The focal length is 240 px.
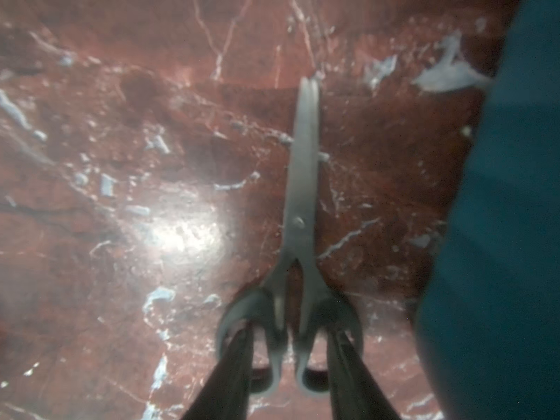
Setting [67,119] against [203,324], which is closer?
[67,119]

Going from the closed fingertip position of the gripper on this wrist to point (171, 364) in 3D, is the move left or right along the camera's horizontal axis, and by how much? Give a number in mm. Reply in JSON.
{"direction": "left", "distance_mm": 53}

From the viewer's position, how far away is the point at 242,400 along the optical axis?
0.08m

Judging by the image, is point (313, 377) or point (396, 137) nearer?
point (396, 137)

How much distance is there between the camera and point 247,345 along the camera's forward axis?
8.7 centimetres

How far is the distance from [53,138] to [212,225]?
54 mm

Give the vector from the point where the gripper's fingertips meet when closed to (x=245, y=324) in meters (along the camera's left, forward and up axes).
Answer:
(0.018, 0.000, 0.007)

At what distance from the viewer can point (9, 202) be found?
3.27 inches

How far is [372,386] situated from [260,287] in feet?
0.15

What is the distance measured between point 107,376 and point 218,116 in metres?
0.12

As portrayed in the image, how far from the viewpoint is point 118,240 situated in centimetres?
8.7

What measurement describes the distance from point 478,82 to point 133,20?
9.9 cm

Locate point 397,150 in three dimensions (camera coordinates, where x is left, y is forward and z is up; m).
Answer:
(-0.038, 0.074, 0.018)

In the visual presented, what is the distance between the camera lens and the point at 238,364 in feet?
0.24

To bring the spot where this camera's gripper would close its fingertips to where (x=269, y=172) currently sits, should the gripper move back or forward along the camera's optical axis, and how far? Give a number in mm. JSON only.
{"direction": "back", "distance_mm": 18}

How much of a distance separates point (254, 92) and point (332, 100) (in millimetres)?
23

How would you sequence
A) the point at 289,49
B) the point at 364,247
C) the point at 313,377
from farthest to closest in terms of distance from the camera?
1. the point at 313,377
2. the point at 364,247
3. the point at 289,49

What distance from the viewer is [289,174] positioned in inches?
3.06

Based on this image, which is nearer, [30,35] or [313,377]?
[30,35]

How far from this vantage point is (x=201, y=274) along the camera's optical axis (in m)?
0.09

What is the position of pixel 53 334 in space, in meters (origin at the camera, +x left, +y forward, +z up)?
(0.095, 0.103, -0.049)

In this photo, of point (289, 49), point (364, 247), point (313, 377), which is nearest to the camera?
point (289, 49)

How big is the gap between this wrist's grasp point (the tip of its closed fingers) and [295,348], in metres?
0.008

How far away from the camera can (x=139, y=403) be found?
117 mm

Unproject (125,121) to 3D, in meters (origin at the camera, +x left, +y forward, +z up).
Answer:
(0.047, 0.073, 0.025)

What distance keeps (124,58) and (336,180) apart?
0.07 m

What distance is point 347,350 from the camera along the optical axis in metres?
0.08
